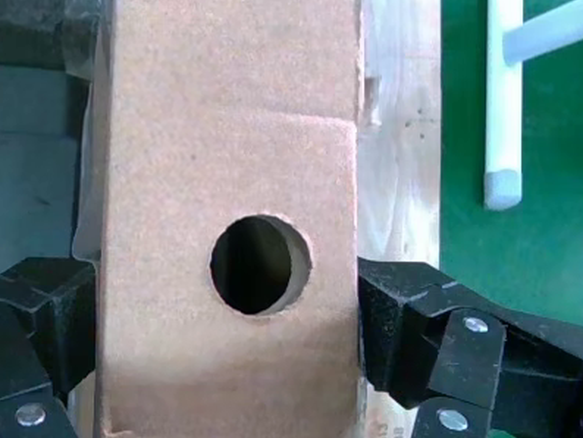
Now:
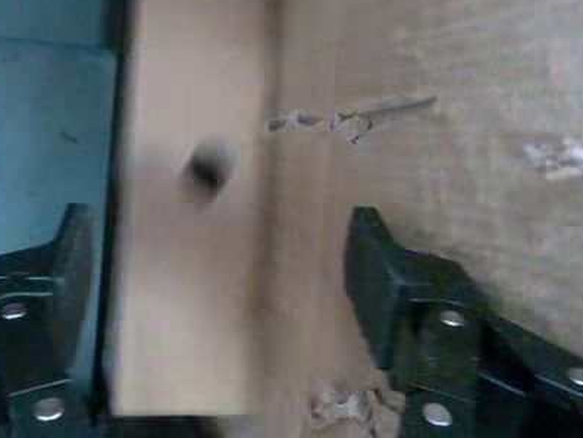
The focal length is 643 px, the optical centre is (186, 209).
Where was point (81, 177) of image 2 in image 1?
[52, 229]
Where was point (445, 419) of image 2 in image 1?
on the gripper
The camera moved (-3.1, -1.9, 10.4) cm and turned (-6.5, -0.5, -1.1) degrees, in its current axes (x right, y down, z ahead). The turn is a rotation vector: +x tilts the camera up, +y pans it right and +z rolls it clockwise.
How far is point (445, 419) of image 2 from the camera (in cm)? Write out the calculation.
In image 1: it moves with the camera, so can't triangulate
Depth by eye: about 8.8 cm
